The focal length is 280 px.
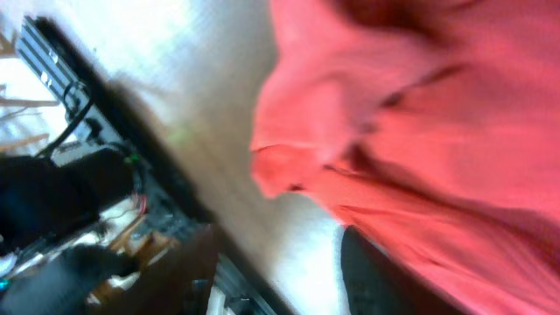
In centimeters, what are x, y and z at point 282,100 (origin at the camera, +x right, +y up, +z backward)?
(0.4, 4.3, -21.7)

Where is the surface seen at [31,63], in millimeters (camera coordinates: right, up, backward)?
(-308, 116, -352)

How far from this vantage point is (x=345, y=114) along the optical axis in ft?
0.678

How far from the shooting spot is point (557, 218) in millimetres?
197

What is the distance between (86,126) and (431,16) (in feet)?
1.207

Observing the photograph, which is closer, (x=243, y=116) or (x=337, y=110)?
(x=337, y=110)

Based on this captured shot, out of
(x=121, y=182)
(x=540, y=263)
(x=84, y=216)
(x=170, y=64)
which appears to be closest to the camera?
(x=540, y=263)

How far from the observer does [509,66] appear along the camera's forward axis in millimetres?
176

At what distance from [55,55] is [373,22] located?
1.174 feet

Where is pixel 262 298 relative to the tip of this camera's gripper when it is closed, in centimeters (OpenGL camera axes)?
(-1.8, -14.6, -26.4)

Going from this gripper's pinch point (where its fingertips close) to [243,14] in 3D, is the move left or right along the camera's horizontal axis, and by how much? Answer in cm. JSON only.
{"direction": "left", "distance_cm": 2.8}

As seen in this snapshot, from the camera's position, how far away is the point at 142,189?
0.347m

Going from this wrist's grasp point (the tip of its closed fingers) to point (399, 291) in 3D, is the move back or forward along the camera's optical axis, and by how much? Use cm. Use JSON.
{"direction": "back", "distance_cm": 3.7}

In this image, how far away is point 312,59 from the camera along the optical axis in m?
0.182

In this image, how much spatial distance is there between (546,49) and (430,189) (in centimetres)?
11.1

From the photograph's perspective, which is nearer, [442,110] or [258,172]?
[442,110]

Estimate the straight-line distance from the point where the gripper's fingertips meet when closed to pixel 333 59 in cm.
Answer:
13.6

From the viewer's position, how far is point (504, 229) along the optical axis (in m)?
0.205

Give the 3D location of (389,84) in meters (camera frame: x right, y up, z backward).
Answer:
(0.075, 0.048, -0.190)

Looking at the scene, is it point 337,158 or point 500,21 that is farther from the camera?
point 337,158

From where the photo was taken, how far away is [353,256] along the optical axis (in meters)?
0.081

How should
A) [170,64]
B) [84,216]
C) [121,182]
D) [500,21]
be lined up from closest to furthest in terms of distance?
[500,21]
[84,216]
[170,64]
[121,182]

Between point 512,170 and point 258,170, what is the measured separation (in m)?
0.195

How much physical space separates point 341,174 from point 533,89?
133 mm

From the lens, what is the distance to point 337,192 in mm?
242

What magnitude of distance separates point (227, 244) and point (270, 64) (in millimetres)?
235

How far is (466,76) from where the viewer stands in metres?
0.187
